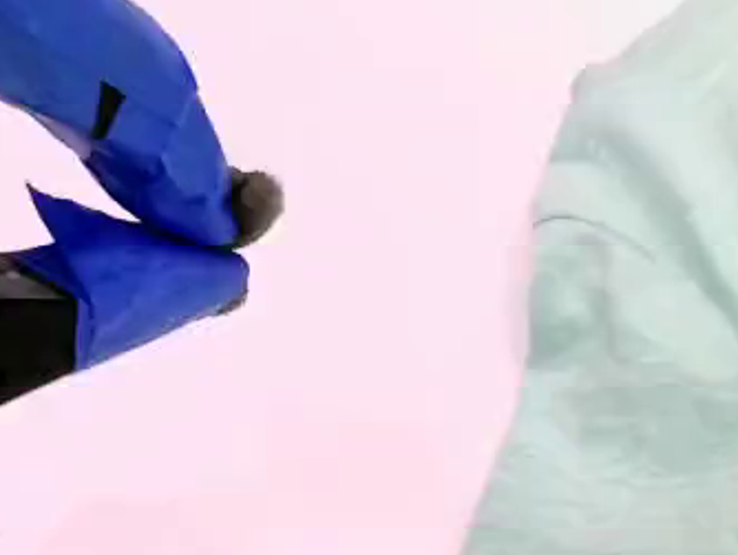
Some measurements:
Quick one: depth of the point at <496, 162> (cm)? about 21.9 cm
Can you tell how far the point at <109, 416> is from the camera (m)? about 0.245 m
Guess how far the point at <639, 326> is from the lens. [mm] about 166 mm
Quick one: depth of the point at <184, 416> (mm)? about 231 mm
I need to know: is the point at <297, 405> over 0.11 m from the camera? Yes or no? yes
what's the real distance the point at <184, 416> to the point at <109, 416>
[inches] about 1.1 in
